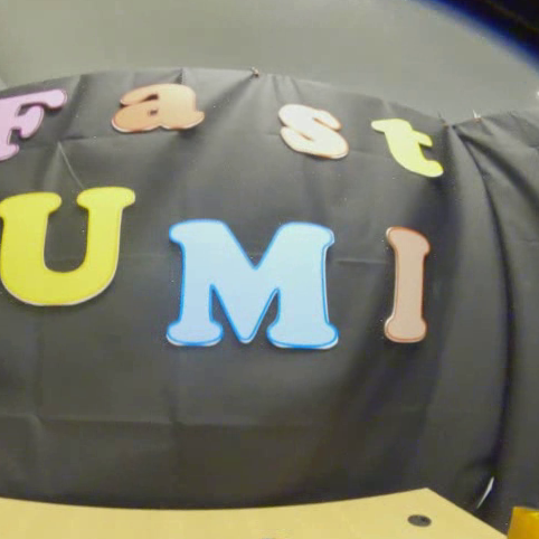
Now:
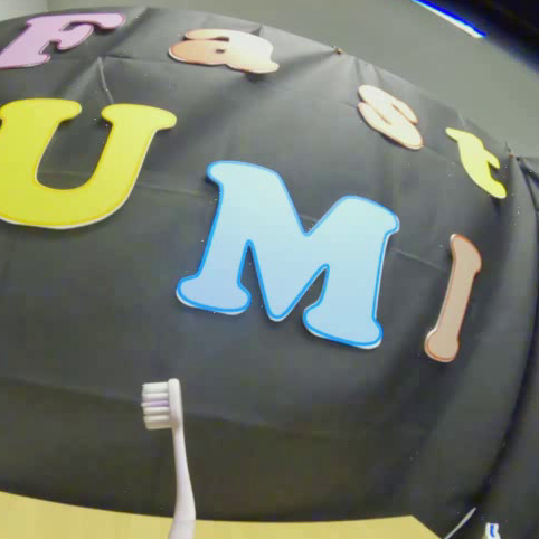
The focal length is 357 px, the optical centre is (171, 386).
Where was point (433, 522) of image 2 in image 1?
[452, 490]
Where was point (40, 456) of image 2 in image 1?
[92, 474]
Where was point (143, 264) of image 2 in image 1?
[139, 319]
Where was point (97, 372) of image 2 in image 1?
[123, 405]
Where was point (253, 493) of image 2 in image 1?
[266, 483]
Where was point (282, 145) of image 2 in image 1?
[223, 192]
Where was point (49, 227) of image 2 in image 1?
[65, 304]
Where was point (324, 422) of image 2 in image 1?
[313, 415]
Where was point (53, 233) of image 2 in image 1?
[69, 308]
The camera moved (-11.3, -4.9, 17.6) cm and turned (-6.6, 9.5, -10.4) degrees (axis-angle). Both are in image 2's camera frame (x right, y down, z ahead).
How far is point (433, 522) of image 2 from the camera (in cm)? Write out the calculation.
Match in image 1: (452, 490)
Lens distortion: too large to triangulate
Depth by eye ~ 73.7 cm
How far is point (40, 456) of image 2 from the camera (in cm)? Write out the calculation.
Match in image 1: (92, 474)
Lens distortion: too large to triangulate
Depth by eye ~ 58.9 cm
